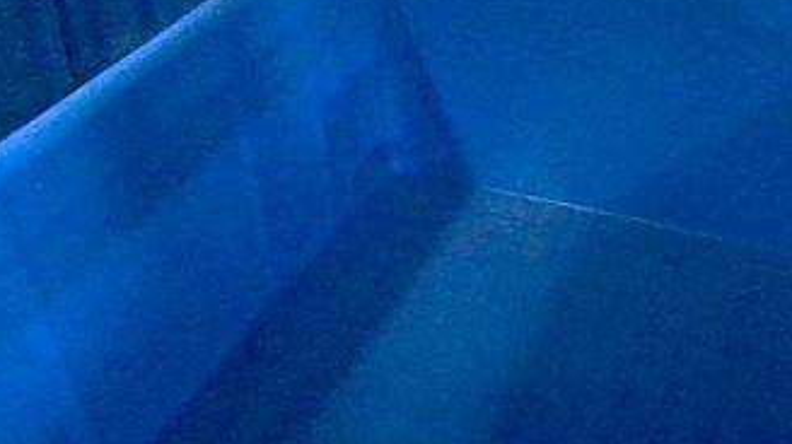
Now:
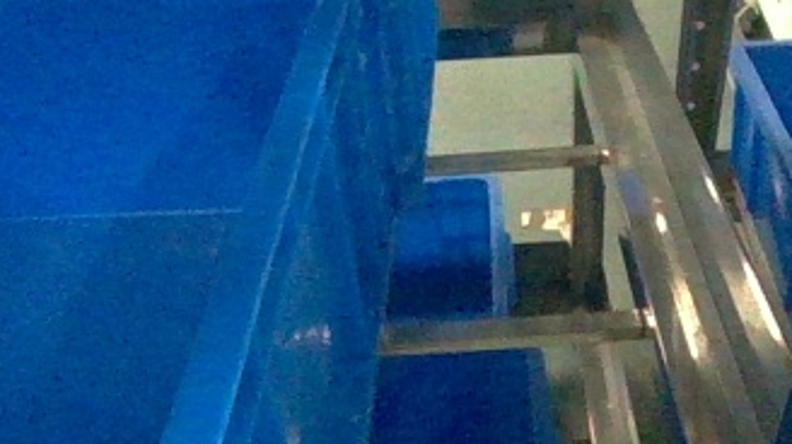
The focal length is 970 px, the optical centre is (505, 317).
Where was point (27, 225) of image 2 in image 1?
[513, 199]
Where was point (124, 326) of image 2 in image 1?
[607, 331]
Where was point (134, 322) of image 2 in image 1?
[617, 329]
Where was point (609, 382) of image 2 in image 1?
out of view
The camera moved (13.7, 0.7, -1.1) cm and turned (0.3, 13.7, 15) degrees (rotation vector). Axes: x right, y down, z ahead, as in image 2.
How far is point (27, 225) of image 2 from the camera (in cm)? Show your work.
Same point in image 1: (513, 199)
Lens distortion: small
Without the rotation = (513, 199) rotated by (-0.3, -13.7, -15) degrees = (248, 234)
Disparity in x = 248 - 27 = 221 px
Pixels from centre = 248 - 505 = -257 px
Depth = (focal length × move right - pixels from centre × move ahead) / disparity = (970 × 13.7 - (-257) × (-1.1)) / 221 = (13289 - 282.7) / 221 = 13006.3 / 221 = 58.9 cm
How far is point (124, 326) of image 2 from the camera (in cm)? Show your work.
Same point in image 1: (607, 331)
Lens distortion: small
Without the rotation = (607, 331) rotated by (-0.3, -13.7, -15) degrees = (377, 340)
Disparity in x = 377 - 124 = 253 px
Pixels from centre = 377 - 505 = -128 px
Depth = (focal length × move right - pixels from centre × move ahead) / disparity = (970 × 13.7 - (-128) × (-1.1)) / 253 = (13289 - 140.8) / 253 = 13148.2 / 253 = 52.0 cm
